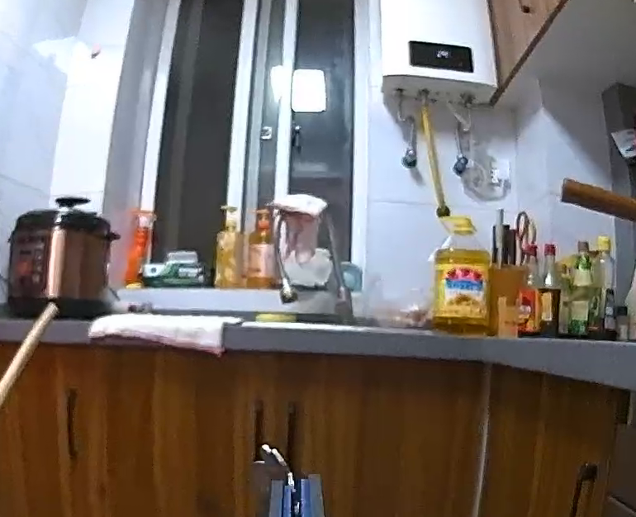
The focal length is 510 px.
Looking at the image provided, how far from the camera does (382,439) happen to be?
913 mm

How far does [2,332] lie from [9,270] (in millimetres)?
195

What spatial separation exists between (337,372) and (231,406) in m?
0.212

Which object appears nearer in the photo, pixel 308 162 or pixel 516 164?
pixel 516 164

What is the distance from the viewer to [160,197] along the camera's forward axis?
1728 millimetres

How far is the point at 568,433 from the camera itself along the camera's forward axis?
55.2cm

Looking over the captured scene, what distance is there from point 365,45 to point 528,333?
1.216 metres

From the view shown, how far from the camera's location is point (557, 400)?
0.603 metres

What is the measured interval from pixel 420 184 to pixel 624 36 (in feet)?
2.537

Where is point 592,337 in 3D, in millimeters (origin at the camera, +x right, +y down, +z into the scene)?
(648, 155, 1068)

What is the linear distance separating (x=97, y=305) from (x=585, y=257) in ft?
3.982

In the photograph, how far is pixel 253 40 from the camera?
71.41 inches

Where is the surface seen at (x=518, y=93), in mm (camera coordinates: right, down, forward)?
(605, -531, 1431)

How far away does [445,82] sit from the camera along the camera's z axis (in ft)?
4.757

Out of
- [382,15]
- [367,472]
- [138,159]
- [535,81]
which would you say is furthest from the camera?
[138,159]

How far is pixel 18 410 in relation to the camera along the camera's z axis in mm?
937

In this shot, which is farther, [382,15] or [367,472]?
[382,15]

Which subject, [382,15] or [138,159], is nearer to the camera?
[382,15]

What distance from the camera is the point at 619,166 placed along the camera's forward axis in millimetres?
1236

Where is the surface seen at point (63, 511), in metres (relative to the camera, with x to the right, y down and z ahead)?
(-0.560, 0.525, 0.904)

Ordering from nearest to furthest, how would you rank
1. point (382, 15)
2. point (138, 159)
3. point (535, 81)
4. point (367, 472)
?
1. point (367, 472)
2. point (535, 81)
3. point (382, 15)
4. point (138, 159)

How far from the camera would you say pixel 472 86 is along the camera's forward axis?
4.776 ft

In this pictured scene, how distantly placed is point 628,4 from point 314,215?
3.078 ft
